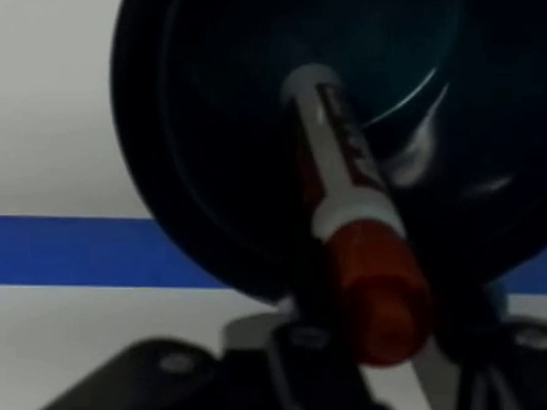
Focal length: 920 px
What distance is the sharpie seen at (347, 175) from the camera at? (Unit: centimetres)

18.7 centimetres

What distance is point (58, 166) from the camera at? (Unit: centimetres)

27.1 centimetres

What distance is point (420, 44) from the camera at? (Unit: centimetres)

25.2 centimetres

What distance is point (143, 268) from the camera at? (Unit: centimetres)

28.9 centimetres

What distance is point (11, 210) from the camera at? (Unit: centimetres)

27.5 centimetres

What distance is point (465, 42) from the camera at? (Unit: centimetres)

23.6 centimetres

